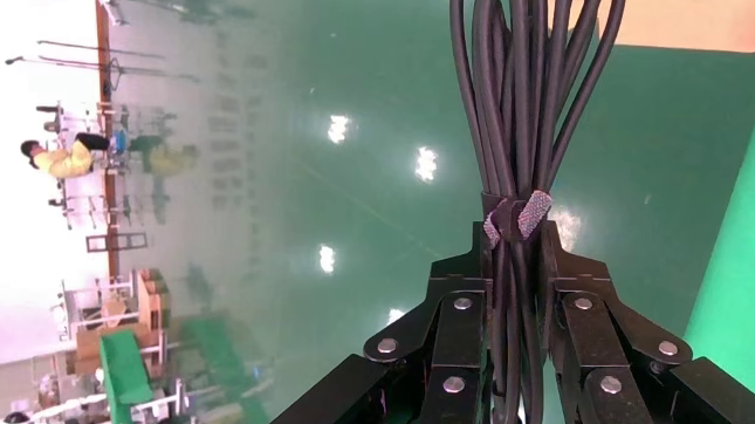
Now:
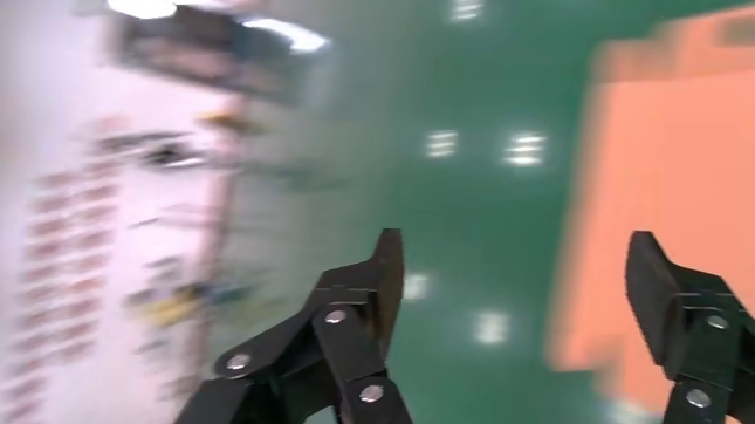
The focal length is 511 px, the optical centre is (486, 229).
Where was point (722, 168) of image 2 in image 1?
out of view
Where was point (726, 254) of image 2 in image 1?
out of view
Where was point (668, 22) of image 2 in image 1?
out of view
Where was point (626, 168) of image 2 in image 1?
out of view
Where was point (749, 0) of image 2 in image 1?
out of view
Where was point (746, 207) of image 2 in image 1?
out of view
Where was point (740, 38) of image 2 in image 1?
out of view
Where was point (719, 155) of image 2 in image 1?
out of view
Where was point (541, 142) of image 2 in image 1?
out of view
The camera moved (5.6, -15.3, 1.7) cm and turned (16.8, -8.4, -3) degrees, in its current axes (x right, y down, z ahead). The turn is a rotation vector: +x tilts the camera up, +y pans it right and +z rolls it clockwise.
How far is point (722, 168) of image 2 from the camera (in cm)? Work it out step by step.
Same point in image 1: out of view, so can't triangulate
Depth by eye ≈ 41.8 cm
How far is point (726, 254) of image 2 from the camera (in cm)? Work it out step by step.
Same point in image 1: out of view, so can't triangulate
Depth by eye ≈ 40.7 cm
